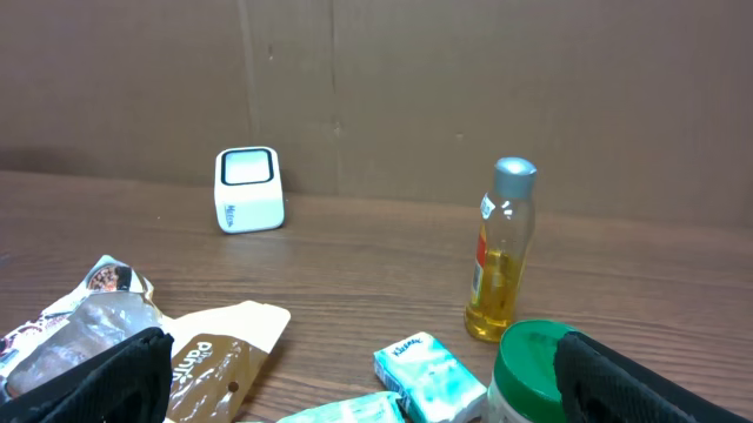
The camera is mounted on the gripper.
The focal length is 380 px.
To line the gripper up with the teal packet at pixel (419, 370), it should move 0.033 metres to the right and 0.155 metres down.
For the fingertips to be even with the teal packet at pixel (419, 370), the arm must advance 0.136 metres.
